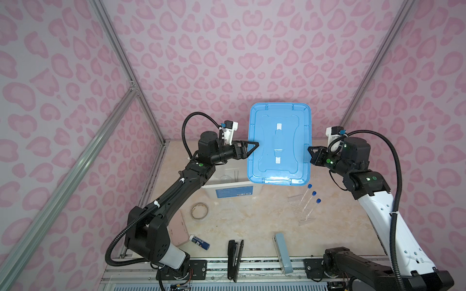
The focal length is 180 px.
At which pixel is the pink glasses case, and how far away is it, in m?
(178, 228), 0.835 m
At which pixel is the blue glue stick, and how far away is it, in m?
(192, 238), 0.811 m
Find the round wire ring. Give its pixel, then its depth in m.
(199, 210), 0.921 m
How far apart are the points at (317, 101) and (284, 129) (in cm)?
46.6
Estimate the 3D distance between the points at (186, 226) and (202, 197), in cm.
16.0
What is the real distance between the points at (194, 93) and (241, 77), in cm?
27.2
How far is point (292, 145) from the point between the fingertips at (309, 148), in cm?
6.6
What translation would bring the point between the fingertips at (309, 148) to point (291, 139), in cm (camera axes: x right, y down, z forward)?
-6.5, -3.8, 1.5
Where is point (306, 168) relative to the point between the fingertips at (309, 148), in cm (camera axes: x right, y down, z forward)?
-1.2, 8.2, 0.1
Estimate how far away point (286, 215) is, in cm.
90.0
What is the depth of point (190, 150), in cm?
62.7
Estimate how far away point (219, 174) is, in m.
1.032
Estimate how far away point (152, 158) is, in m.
1.161
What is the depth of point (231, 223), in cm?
87.4
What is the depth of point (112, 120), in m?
0.761
